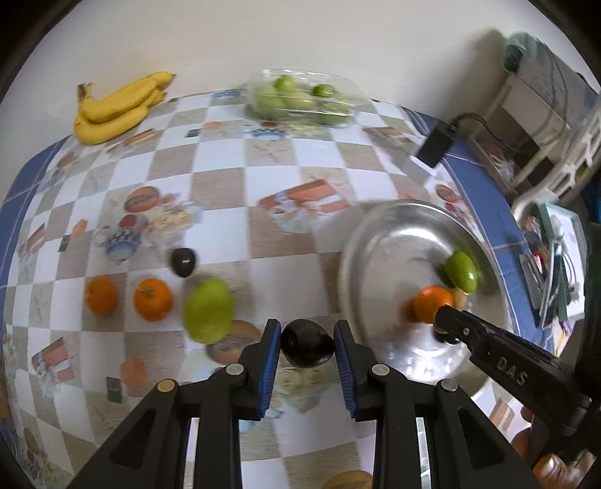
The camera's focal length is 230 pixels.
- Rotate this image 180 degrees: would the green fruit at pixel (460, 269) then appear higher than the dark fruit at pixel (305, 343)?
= no
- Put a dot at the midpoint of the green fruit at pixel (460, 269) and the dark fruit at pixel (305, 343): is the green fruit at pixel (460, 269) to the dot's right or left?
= right
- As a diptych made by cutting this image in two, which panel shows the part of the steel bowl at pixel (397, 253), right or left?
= right
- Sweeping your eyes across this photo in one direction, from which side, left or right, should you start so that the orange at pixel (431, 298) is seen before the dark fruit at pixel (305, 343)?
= right
